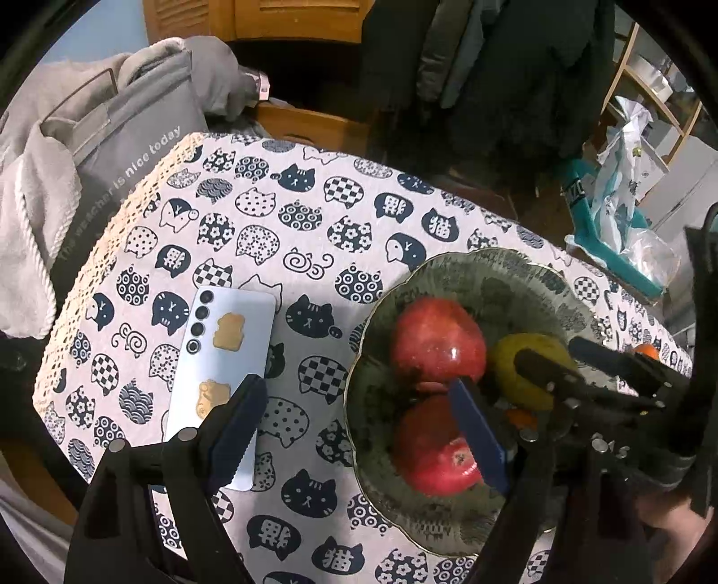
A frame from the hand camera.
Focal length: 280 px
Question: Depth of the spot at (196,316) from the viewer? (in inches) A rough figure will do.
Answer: Approx. 8in

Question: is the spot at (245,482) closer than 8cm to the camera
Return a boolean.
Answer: False

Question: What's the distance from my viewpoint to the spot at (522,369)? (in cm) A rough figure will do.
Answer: Approx. 15cm

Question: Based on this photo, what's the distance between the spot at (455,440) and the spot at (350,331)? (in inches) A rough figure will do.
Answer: Approx. 5in

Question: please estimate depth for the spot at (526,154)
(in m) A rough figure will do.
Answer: Approx. 0.43m

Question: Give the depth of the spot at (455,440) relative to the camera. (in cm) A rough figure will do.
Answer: Approx. 14cm

